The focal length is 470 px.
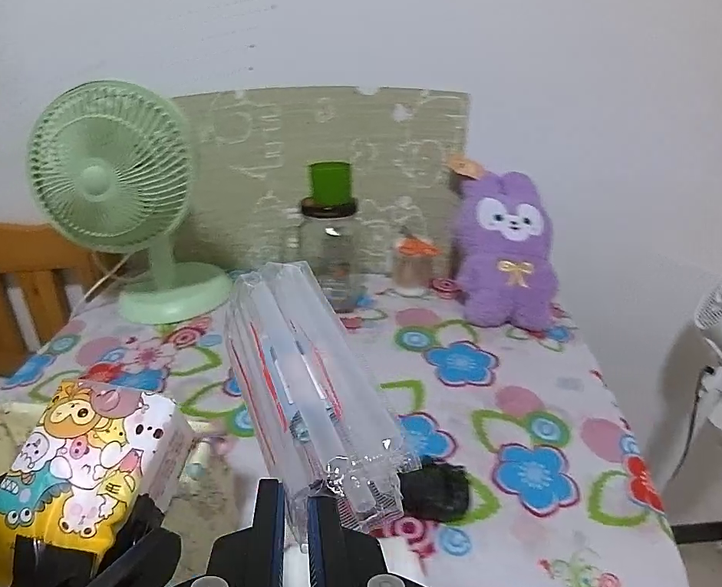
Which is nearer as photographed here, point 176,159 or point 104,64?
point 176,159

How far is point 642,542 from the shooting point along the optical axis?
296 millimetres

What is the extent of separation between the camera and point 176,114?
1.513 feet

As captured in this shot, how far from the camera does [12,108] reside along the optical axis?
62.8 cm

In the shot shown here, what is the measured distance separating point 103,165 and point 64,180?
0.057m

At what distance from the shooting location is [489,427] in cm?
42.2

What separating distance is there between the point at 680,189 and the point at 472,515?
0.647 m

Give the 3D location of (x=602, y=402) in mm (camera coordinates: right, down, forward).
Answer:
(270, 107, 463)

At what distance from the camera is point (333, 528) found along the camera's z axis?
0.091m

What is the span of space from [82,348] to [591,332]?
0.796 metres

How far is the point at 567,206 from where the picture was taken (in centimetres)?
67.8

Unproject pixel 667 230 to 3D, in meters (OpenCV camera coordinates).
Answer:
(0.517, -0.127, 0.671)

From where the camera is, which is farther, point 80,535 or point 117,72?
point 117,72

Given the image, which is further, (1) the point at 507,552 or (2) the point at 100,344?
(2) the point at 100,344

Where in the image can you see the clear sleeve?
(304, 372)

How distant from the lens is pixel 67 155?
0.443 metres

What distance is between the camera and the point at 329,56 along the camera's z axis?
2.007 feet

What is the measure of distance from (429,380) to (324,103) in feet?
1.355
